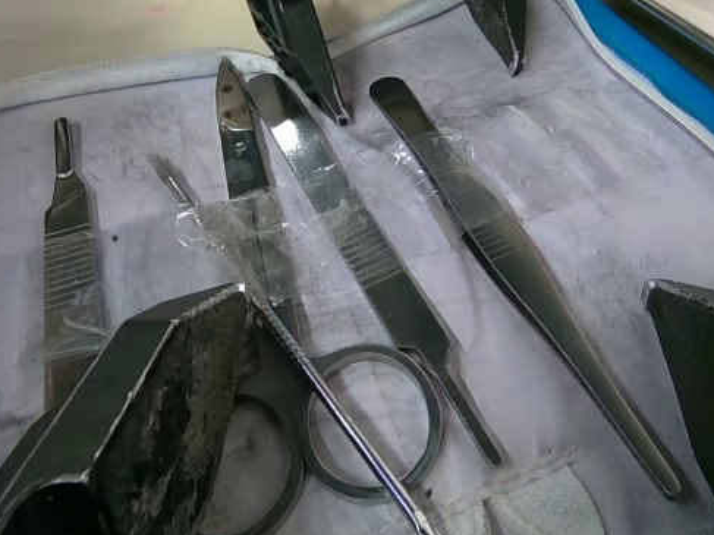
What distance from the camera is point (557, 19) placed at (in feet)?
0.516

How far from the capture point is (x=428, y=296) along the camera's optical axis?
4.15 inches

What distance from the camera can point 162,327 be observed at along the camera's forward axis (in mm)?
78

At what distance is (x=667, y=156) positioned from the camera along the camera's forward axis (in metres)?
0.123

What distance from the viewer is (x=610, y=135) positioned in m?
0.129

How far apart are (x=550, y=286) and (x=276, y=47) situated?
0.096 metres

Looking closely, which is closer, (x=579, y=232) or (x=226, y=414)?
(x=226, y=414)

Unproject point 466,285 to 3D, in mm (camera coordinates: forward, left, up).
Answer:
(106, -21, -3)

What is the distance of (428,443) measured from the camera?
0.088 m

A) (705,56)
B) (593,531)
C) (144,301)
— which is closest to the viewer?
(593,531)

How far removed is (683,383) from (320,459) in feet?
0.188

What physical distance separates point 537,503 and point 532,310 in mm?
33

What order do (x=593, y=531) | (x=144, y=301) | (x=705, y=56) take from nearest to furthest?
(x=593, y=531)
(x=144, y=301)
(x=705, y=56)

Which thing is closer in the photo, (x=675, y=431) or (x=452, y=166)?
(x=675, y=431)

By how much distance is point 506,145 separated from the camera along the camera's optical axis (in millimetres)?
127

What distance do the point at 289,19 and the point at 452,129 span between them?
0.049 meters

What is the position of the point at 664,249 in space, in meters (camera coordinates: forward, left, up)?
(0.105, -0.059, 0.003)

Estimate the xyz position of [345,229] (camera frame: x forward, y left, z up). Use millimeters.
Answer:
(119, 2, 8)

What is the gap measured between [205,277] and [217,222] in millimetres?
16

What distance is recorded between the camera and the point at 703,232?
4.19 inches

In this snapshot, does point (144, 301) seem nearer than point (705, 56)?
Yes

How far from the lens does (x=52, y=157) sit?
14.8 cm

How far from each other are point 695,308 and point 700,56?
0.360 feet
